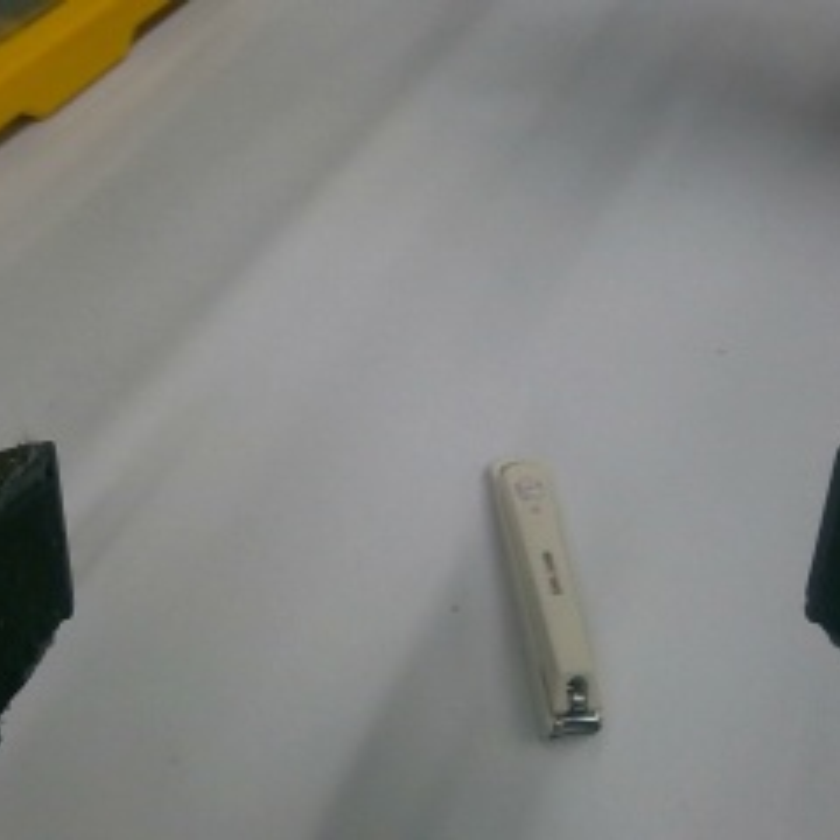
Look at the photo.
(1) Give me the width of the nail clipper at 540,596, please.
Solution: 1.3 cm
(2) Quick one: depth of the nail clipper at 540,596?
Solution: 17.8 cm
(3) Can u tell how long the nail clipper at 540,596 is
Solution: 7.0 cm
